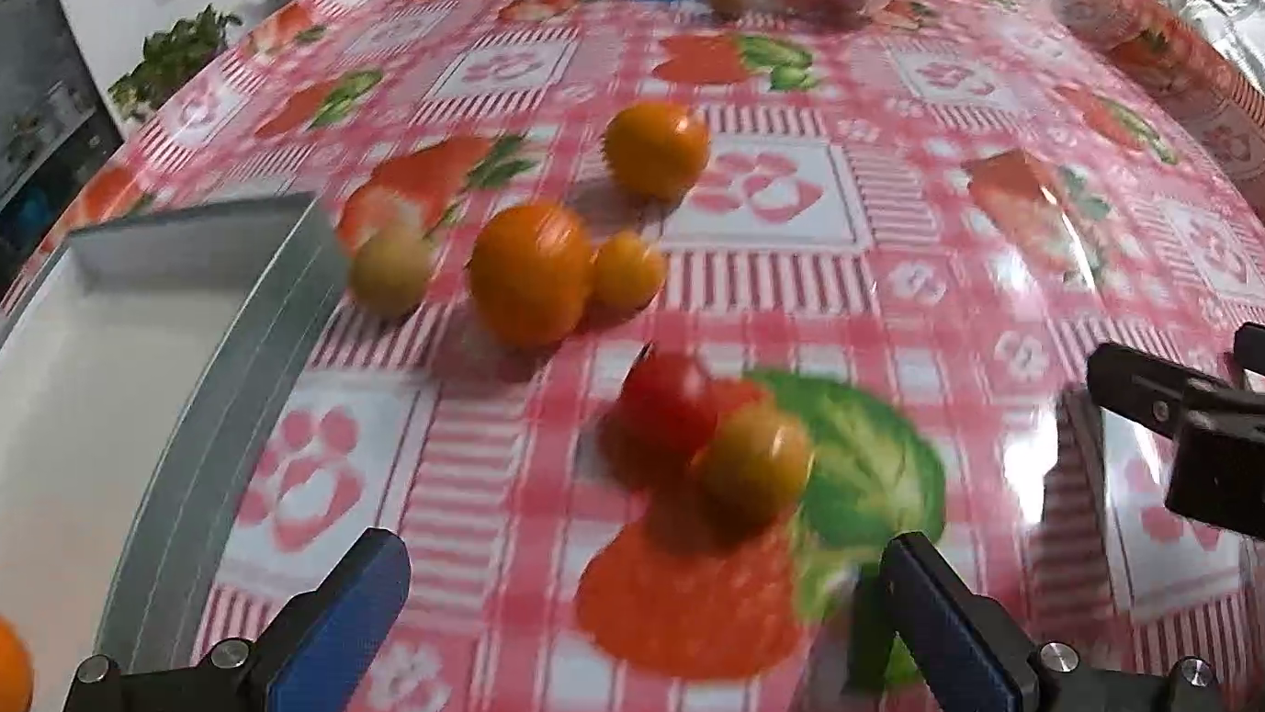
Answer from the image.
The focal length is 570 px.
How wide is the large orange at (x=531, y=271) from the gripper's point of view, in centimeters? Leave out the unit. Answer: 3.1
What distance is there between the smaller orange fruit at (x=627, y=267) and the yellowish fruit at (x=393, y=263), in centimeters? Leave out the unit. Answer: 6.9
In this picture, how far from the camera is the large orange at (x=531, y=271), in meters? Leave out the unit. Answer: 0.132
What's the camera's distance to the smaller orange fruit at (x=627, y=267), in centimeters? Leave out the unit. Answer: 15.2
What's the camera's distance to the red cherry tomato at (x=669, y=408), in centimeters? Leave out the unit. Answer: 12.2
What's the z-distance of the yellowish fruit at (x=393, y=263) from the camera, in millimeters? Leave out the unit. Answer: 153
